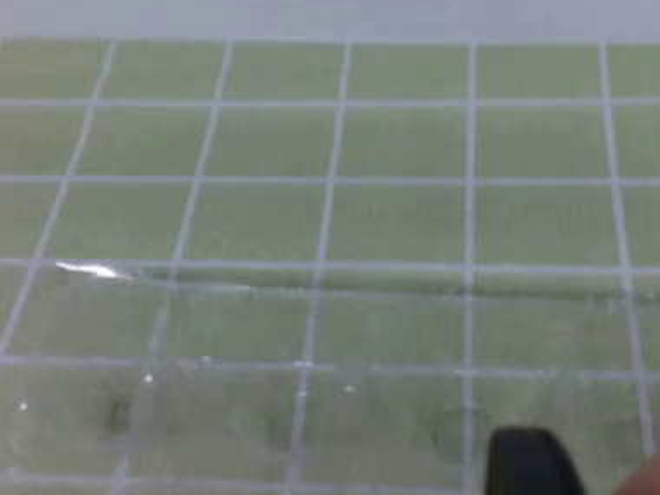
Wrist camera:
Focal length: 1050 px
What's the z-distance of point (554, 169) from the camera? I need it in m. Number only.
0.373
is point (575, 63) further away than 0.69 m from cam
Nope.
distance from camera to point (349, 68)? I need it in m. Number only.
0.416
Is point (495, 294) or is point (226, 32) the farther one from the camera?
point (226, 32)
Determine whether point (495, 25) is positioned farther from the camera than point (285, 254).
Yep.
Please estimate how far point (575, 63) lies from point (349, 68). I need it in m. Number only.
0.087
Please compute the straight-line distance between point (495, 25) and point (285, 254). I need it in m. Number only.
0.132
